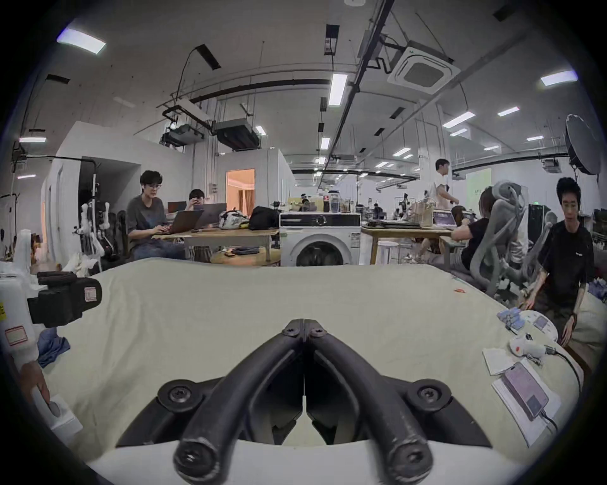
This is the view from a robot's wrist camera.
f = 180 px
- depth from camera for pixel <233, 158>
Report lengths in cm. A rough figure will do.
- Close to 566 cm.
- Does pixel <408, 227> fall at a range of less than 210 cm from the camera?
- Yes.
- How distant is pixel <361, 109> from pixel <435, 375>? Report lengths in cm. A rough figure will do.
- Roughly 807 cm in a straight line.
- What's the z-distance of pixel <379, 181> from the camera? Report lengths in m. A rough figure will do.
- Approximately 7.47 m.
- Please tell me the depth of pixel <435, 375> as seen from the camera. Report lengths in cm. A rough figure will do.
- That's 22 cm.
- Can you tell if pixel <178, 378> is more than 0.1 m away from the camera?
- Yes.
